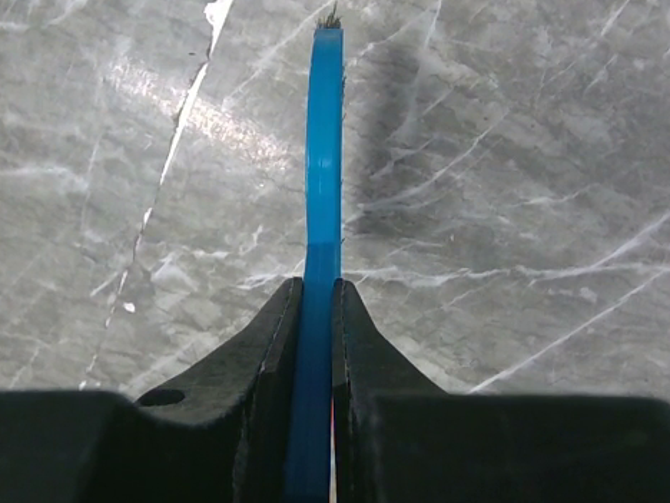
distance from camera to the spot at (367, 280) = 27 cm
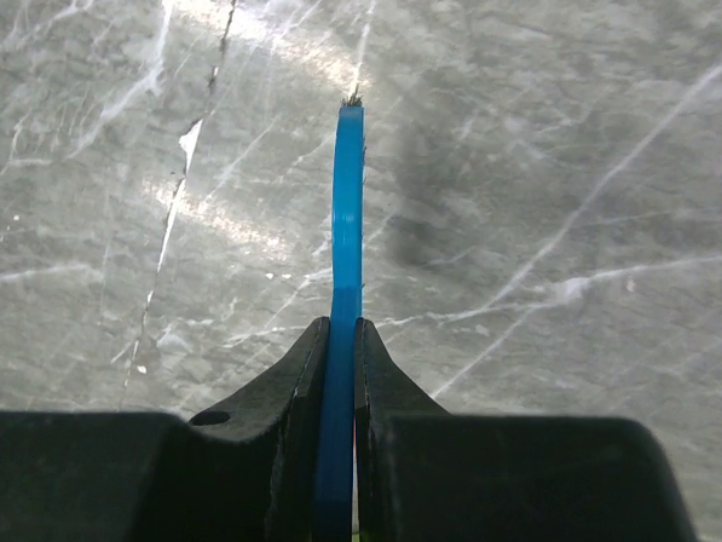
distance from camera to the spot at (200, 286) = 30 cm
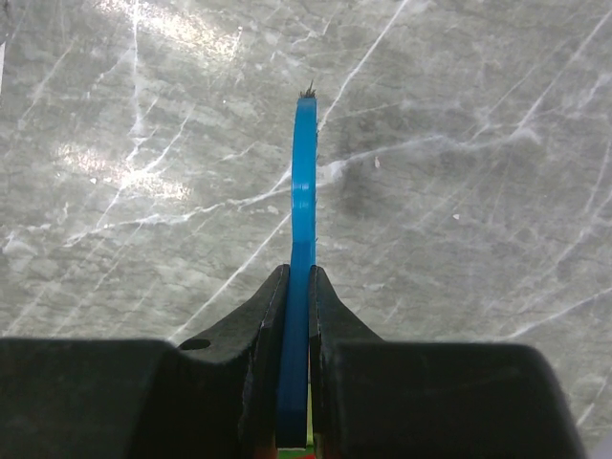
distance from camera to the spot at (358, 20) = 24 cm
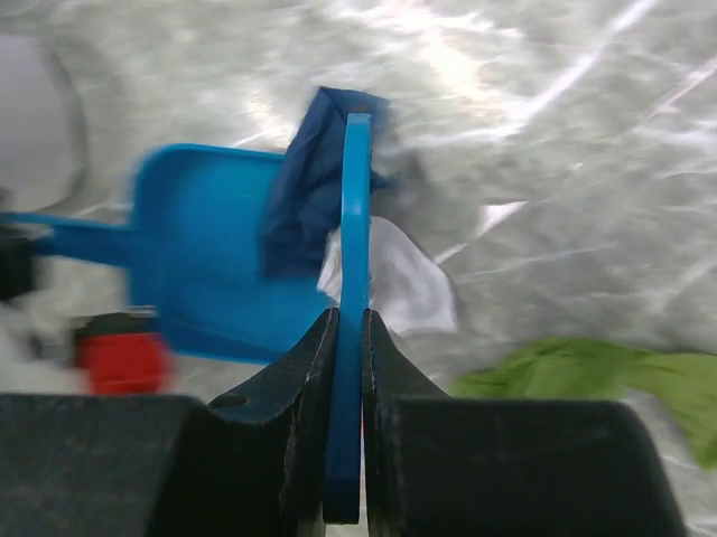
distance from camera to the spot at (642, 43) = 19 cm
